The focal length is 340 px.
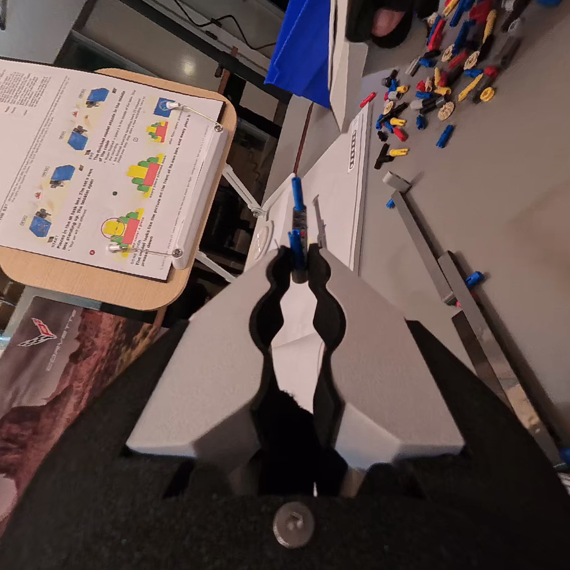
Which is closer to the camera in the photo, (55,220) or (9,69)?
(55,220)

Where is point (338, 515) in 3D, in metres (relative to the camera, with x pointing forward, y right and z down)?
(0.050, 0.008, 0.035)

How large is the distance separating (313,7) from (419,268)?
31.5cm

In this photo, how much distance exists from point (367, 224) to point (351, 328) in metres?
0.226

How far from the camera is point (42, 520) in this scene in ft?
0.180

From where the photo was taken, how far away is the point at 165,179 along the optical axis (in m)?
0.469

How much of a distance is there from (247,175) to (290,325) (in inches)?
156.53

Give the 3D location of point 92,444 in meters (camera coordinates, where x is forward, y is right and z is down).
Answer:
(0.066, -0.036, 0.031)

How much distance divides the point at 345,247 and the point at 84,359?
308mm

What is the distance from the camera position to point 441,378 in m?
0.076

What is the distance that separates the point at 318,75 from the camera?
1.421 ft

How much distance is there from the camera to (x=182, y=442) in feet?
0.213

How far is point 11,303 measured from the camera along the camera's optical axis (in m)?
3.886

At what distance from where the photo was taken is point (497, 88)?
208 millimetres

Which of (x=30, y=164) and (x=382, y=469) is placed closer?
(x=382, y=469)

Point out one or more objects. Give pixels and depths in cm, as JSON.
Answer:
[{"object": "open booklet", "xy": [337, 194], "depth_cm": 36.9}, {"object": "long grey beam assembly", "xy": [462, 306], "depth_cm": 17.2}, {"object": "stand", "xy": [85, 285], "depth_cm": 43.2}]

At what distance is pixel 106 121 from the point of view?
19.44 inches
